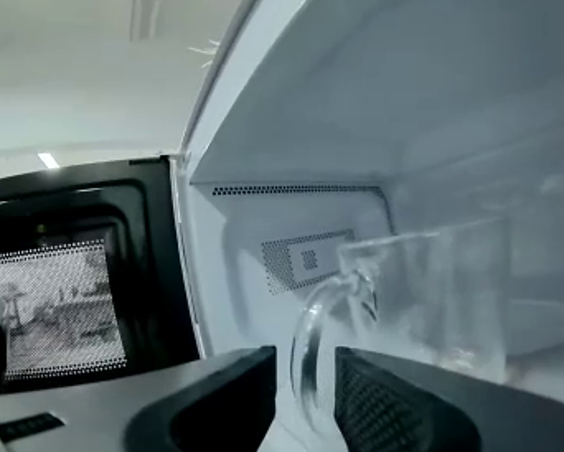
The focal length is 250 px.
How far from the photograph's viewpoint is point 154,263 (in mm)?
189

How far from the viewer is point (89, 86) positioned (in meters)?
1.941

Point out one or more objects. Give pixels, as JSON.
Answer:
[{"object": "clear glass cup", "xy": [452, 291]}]

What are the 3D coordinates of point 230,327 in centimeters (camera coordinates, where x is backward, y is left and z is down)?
(-19.8, 4.4, 8.4)

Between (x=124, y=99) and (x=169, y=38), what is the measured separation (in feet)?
2.937

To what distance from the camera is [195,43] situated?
2.411 metres

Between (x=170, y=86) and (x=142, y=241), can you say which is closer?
(x=142, y=241)

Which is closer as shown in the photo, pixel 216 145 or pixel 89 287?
pixel 216 145

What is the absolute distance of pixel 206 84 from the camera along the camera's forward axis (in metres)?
0.119

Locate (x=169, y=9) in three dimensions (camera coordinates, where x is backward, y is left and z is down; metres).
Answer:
(-1.960, 1.200, -2.176)

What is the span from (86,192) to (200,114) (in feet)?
0.373

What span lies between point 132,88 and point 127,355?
2.808 metres

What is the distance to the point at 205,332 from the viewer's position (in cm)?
18.9

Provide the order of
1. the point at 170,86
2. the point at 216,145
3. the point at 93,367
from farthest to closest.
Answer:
the point at 170,86
the point at 93,367
the point at 216,145

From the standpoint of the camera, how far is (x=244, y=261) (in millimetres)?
210

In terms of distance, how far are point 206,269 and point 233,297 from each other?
1.27 inches

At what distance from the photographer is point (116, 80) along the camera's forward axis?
6.761 ft

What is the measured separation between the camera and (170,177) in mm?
192
